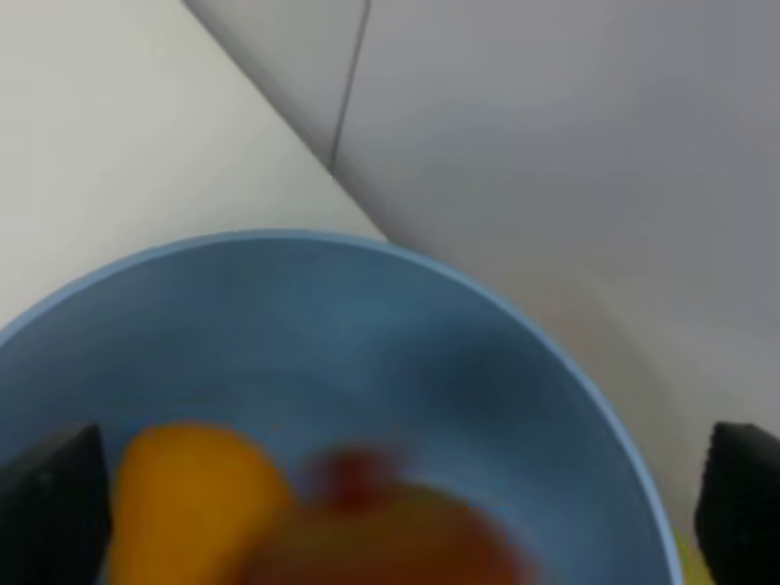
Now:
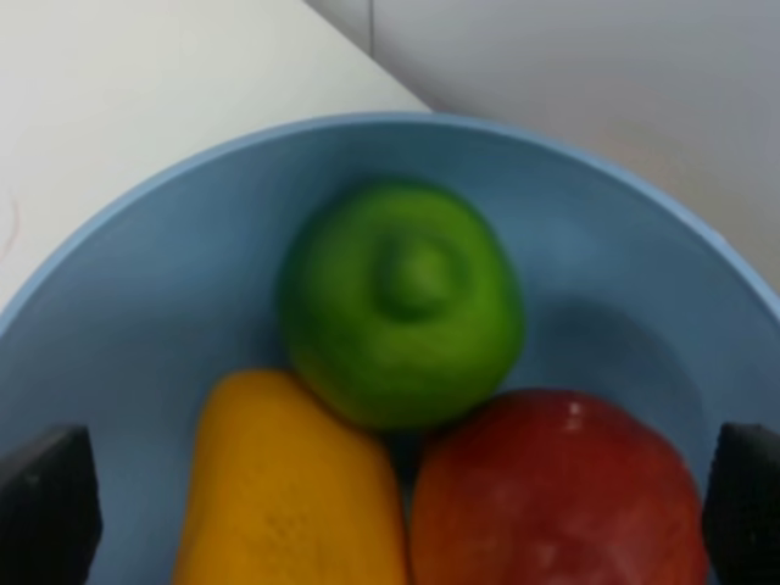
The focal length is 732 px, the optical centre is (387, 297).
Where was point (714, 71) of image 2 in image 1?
[625, 247]
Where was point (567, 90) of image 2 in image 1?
[502, 237]
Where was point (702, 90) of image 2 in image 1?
[613, 260]
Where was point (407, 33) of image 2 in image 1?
[370, 160]
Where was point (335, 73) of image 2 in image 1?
[302, 183]
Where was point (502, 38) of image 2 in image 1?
[454, 183]
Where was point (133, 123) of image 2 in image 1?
[106, 194]
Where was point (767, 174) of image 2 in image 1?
[657, 337]
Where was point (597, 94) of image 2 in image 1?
[527, 245]
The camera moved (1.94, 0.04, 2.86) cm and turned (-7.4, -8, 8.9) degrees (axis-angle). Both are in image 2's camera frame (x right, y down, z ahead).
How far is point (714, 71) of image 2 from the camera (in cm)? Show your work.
Same point in image 1: (625, 247)
Lens distortion: small
Without the rotation = (625, 247) rotated by (7.4, 8, -8.9) degrees = (731, 97)
Shift in y = 97 - 71 = 26 px
Pixels from centre = 97 - 297 = -200 px
Depth = (focal length * move down - pixels from centre * move ahead) / shift = (732 * 0.04 - (-200) * 2.86) / 26 = (29.28 - (-572)) / 26 = 601.28 / 26 = 23.1 cm
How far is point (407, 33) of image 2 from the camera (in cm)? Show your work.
Same point in image 1: (370, 160)
Lens distortion: small
Without the rotation = (370, 160) rotated by (7.4, 8, -8.9) degrees = (444, 55)
Shift in x = 444 - 407 = 37 px
Pixels from centre = 444 - 387 = 57 px
Depth = (focal length * move right - pixels from centre * move ahead) / shift = (732 * 1.94 - 57 * 2.86) / 37 = (1420.08 - 163.02) / 37 = 1257.06 / 37 = 34.0 cm
